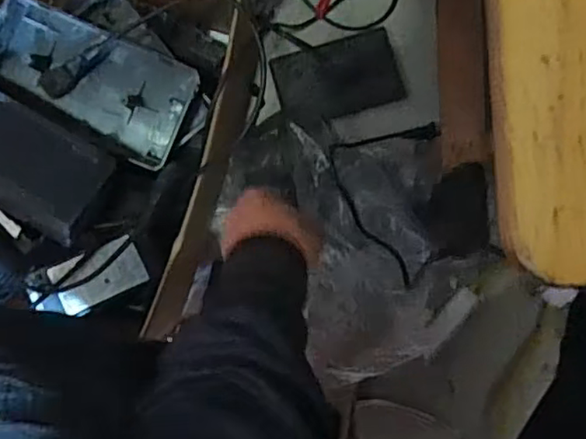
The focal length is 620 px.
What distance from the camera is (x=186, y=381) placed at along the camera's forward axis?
338 mm

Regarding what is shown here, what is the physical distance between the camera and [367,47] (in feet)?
2.519

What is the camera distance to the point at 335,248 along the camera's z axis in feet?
2.005

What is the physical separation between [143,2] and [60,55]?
5.45 inches

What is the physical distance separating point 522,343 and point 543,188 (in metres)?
0.593

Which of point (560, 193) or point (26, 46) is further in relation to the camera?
point (26, 46)

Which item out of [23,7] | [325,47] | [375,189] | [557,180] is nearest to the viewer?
[557,180]

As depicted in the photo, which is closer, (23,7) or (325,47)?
(23,7)

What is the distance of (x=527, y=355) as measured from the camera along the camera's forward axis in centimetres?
78.1

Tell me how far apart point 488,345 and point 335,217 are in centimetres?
28.6

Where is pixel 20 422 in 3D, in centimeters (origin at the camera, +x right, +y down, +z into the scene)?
(-14.0, 10.4, 32.4)

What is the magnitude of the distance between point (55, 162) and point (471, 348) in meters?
0.527

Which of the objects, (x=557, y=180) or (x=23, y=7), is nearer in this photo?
(x=557, y=180)

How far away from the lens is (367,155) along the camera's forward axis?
0.714 metres

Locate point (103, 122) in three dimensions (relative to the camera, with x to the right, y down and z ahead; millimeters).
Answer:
(-191, -98, 624)

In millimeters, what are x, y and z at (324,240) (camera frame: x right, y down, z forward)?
(31, 20, 609)

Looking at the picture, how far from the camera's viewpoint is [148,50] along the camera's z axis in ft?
1.967

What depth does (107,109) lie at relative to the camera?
2.029ft

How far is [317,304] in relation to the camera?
0.605 meters

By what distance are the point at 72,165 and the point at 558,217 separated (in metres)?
0.412

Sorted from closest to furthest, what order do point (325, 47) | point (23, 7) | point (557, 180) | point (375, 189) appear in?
point (557, 180)
point (23, 7)
point (375, 189)
point (325, 47)

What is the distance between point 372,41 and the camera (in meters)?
0.764

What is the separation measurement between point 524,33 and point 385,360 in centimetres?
40.6
